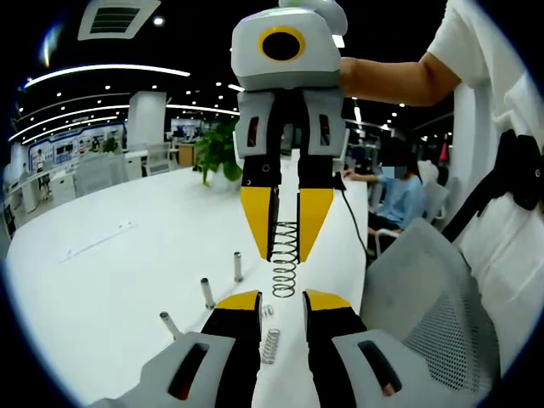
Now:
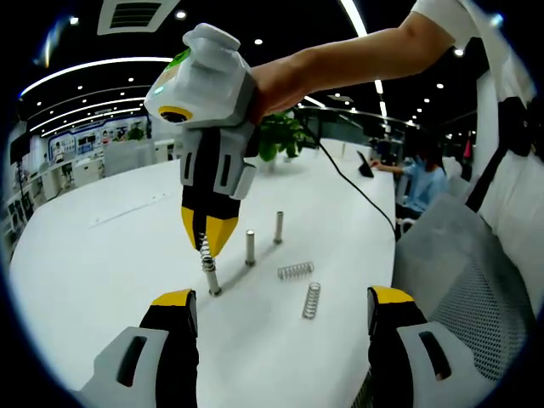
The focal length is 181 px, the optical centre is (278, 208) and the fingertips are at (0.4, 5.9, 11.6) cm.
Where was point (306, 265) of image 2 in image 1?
[266, 307]
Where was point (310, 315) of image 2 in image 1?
[269, 360]
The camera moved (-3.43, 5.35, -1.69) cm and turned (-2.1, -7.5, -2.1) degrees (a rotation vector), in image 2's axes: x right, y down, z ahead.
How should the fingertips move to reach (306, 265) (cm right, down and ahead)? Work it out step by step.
Same point in image 1: (266, 307)
Lens distortion: too large to triangulate
Estimated depth ≈ 26.8 cm
Right of the camera ≈ 4.3 cm
Down from the camera ≈ 8.9 cm
Offset = (right, down, depth) - fingertips = (4.3, 8.9, 26.8) - (0.4, 5.9, 11.6) = (3.9, 3.0, 15.2) cm
Would closing now pinch that exact spot? no
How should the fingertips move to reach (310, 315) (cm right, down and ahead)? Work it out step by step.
Same point in image 1: (269, 360)
Lens distortion: too large to triangulate
Estimated depth ≈ 18.7 cm
Right of the camera ≈ 3.7 cm
Down from the camera ≈ 12.8 cm
Offset = (right, down, depth) - fingertips = (3.7, 12.8, 18.7) - (0.4, 5.9, 11.6) = (3.3, 6.9, 7.1) cm
Would closing now pinch that exact spot? no
